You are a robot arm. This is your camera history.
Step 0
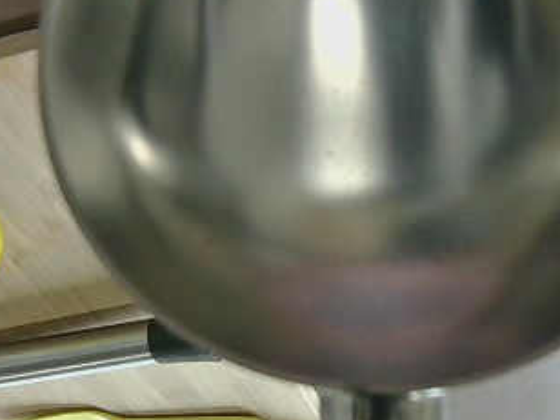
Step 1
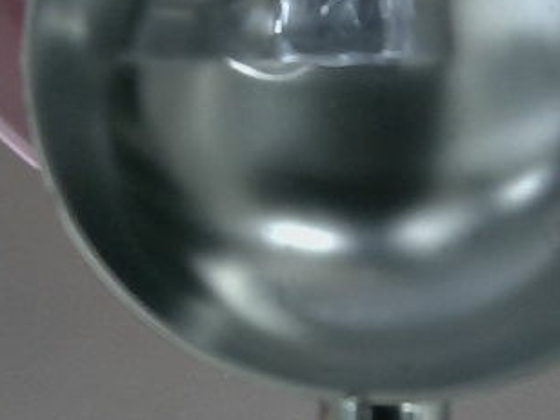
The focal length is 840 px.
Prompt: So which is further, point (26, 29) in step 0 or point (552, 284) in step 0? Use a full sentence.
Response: Measured from the camera, the farther of point (26, 29) in step 0 and point (552, 284) in step 0 is point (26, 29) in step 0.

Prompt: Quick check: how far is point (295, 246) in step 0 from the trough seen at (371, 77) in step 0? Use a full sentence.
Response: A string stretched from point (295, 246) in step 0 to the trough seen at (371, 77) in step 0 would measure 1.1 in.

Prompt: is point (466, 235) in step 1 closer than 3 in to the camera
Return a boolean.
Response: False

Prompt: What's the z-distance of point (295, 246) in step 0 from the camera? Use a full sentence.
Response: Along the camera's viewing axis, point (295, 246) in step 0 is 4.9 in out.

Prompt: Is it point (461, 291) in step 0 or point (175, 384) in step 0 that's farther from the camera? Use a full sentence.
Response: Of point (461, 291) in step 0 and point (175, 384) in step 0, the one sitting further away is point (175, 384) in step 0.

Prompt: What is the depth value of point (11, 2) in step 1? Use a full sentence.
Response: The distance between the camera and point (11, 2) in step 1 comes out to 7.9 in.

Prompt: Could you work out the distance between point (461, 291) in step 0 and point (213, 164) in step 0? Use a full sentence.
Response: The distance from point (461, 291) in step 0 to point (213, 164) in step 0 is 1.6 in.

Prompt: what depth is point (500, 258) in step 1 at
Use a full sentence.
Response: The distance between the camera and point (500, 258) in step 1 comes out to 5.1 in.

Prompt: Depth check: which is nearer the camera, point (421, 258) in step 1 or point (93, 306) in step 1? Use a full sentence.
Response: Out of point (421, 258) in step 1 and point (93, 306) in step 1, closest to the camera is point (421, 258) in step 1.

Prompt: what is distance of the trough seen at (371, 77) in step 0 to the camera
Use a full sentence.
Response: The depth of the trough seen at (371, 77) in step 0 is 4.8 in.

